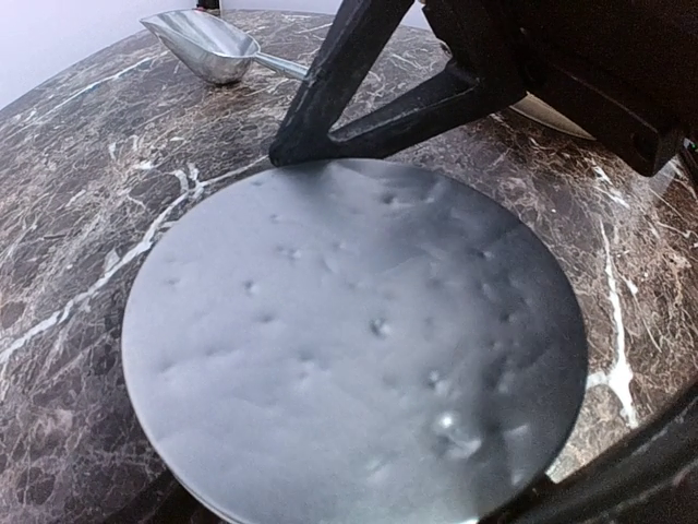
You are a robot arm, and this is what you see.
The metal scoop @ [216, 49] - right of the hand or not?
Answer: No
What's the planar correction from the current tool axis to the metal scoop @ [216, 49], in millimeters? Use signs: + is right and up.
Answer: (-102, 140)
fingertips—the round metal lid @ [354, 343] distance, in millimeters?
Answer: 55
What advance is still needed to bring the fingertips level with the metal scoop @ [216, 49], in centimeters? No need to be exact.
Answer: 24
